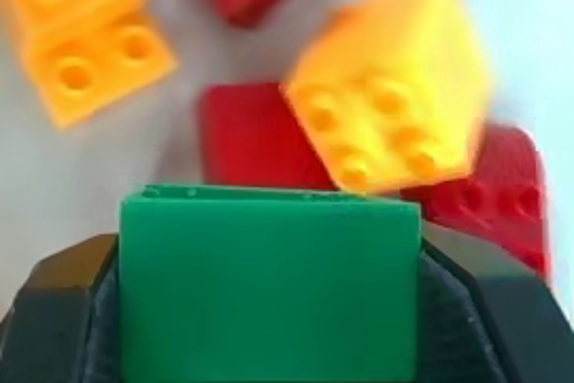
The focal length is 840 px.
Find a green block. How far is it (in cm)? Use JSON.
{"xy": [251, 286], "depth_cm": 8.8}
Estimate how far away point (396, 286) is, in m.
0.089
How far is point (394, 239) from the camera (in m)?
0.089
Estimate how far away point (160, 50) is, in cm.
16.1
